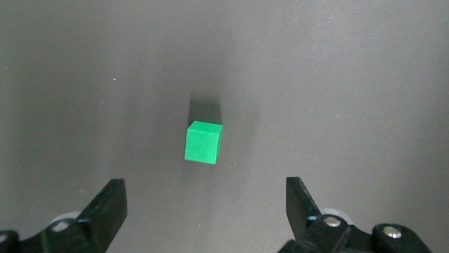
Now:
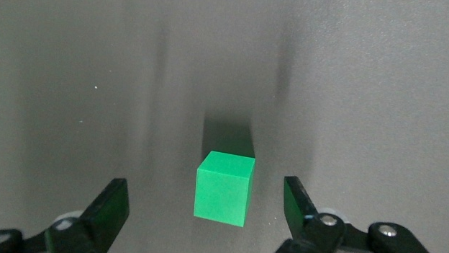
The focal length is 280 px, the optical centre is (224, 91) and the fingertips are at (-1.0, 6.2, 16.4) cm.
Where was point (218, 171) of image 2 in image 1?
[200, 130]
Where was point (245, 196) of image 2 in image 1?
[216, 145]
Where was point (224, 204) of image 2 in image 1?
[204, 151]
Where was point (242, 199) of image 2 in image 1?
[215, 147]
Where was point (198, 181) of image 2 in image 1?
[187, 137]
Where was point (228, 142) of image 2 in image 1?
[205, 114]
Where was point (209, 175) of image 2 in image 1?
[194, 133]
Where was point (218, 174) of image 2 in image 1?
[200, 132]
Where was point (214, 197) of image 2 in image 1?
[197, 147]
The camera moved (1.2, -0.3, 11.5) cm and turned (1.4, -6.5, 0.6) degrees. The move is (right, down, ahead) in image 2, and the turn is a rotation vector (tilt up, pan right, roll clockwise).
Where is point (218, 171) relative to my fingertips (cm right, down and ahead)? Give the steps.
Same point in image 1: (200, 130)
Lens distortion: small
Without the rotation = (200, 130) rotated by (-1.4, 6.5, -0.6) degrees = (232, 137)
Parallax in y = 137 - 171 = -34 px
Pixels from centre = 137 - 91 = 46 px
Depth = (focal length * move down - pixels from centre * move ahead) / parallax = (280 * (-0.3) - 46 * 11.5) / (-34) = (-84 - 529) / (-34) = -613 / (-34) = 18.0 cm
Right of the camera = (x - centre x) * depth / focal length = (218 - 224) * 18.0 / 280 = -0.4 cm
Down from the camera = (y - centre y) * depth / focal length = (171 - 91) * 18.0 / 280 = 5.1 cm
Offset = (right, down, depth) - fingertips = (-0.4, 5.1, 18.0) - (-1.0, 6.2, 16.4) = (0.6, -1.1, 1.6) cm
Between the fingers? no
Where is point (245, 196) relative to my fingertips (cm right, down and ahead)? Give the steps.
Same point in image 1: (216, 145)
Lens distortion: small
Without the rotation = (216, 145) rotated by (-1.4, 6.5, -0.6) degrees = (248, 152)
Parallax in y = 152 - 196 = -44 px
Pixels from centre = 152 - 91 = 61 px
Depth = (focal length * move down - pixels from centre * move ahead) / parallax = (280 * (-0.3) - 61 * 11.5) / (-44) = (-84 - 701.5) / (-44) = -785.5 / (-44) = 17.9 cm
Right of the camera = (x - centre x) * depth / focal length = (245 - 224) * 17.9 / 280 = 1.3 cm
Down from the camera = (y - centre y) * depth / focal length = (196 - 91) * 17.9 / 280 = 6.7 cm
Offset = (right, down, depth) - fingertips = (1.3, 6.7, 17.9) - (-1.0, 6.2, 16.4) = (2.3, 0.5, 1.5) cm
Between the fingers? maybe
